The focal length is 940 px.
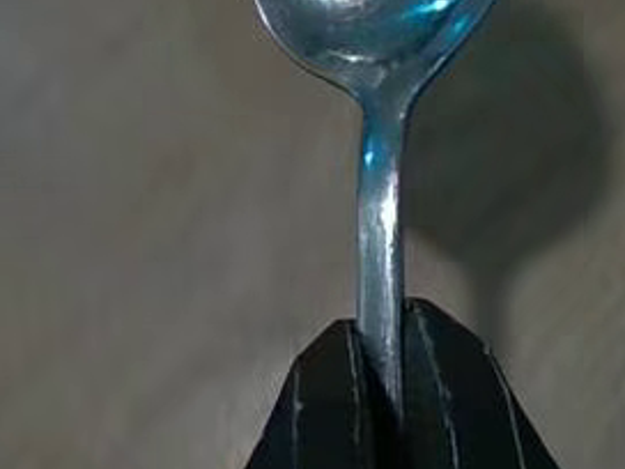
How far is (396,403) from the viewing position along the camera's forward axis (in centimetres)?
9.4

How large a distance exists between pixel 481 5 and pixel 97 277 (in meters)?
0.090

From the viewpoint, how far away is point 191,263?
0.568 feet

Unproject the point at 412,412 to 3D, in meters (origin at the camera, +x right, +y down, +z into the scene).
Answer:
(0.009, 0.016, 0.086)

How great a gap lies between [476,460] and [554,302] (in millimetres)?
77

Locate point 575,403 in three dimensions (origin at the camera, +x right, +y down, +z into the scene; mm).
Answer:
(40, 26, 144)

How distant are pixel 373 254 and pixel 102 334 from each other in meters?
0.073

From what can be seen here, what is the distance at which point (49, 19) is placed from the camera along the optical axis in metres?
0.206

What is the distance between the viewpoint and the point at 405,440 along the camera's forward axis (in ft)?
0.282

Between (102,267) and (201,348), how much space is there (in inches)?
1.04

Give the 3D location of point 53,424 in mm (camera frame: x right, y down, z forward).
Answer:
(-45, 33, 166)

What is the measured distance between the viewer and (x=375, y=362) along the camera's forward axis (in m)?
0.100

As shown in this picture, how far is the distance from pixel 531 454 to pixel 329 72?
0.064 metres

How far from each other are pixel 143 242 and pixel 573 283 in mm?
78

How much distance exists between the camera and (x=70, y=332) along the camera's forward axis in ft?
0.567

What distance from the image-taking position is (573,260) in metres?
0.152

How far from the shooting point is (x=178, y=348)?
0.548ft

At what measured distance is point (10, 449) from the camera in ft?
0.544

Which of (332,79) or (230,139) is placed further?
(230,139)
